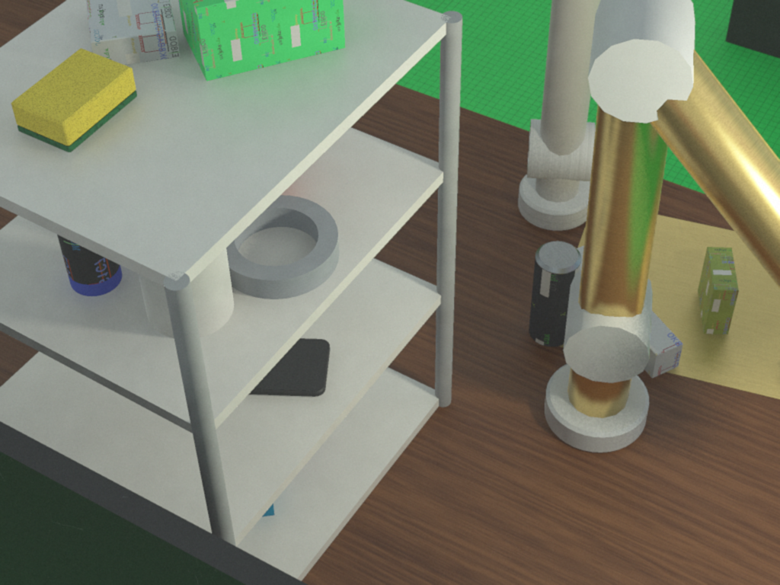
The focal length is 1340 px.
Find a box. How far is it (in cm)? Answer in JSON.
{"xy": [132, 30], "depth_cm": 113.1}
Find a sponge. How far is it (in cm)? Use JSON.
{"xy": [75, 100], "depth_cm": 106.2}
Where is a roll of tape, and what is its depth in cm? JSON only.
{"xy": [294, 273], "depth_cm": 117.8}
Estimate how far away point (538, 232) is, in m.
1.765
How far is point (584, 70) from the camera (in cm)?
156.8
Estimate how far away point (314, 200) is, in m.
1.279
